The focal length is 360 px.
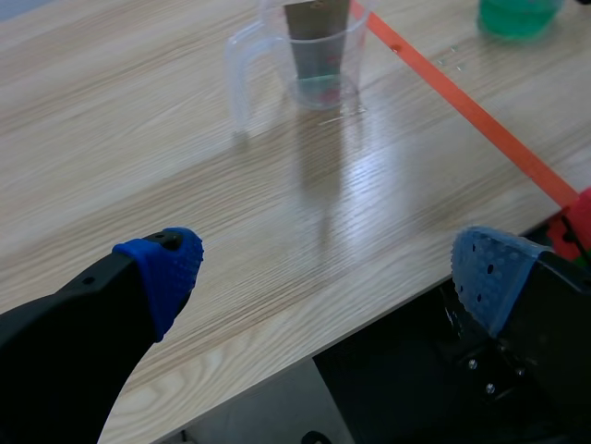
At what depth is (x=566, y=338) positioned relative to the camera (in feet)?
0.252

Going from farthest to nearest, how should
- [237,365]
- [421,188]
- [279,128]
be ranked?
[279,128] → [421,188] → [237,365]

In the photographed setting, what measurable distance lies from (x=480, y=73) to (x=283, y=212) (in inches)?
9.45

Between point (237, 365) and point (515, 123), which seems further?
point (515, 123)

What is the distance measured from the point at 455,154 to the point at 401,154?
46mm

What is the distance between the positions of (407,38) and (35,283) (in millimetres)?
431

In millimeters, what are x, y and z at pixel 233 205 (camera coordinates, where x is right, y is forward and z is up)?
(-57, 316, 20)

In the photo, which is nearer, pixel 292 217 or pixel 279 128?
pixel 292 217

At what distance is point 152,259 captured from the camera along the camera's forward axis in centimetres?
9.2

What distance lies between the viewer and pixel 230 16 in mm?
447

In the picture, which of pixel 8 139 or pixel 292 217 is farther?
pixel 8 139

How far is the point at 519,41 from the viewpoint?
0.366m

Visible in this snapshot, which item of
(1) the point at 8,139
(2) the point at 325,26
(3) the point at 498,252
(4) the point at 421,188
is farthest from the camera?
(1) the point at 8,139

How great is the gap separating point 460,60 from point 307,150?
186 millimetres

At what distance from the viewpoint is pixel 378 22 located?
1.331 ft

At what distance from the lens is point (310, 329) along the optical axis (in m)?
0.261

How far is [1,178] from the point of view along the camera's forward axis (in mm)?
365

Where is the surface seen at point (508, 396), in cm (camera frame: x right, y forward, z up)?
(23.8, 40.7, -18.9)

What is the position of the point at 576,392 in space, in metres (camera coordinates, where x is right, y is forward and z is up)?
(0.058, 0.075, -0.034)

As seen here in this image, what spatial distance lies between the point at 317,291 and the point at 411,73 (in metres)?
0.244

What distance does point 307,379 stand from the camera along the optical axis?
0.926 metres

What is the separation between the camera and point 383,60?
0.377m

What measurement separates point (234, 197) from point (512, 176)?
0.769ft
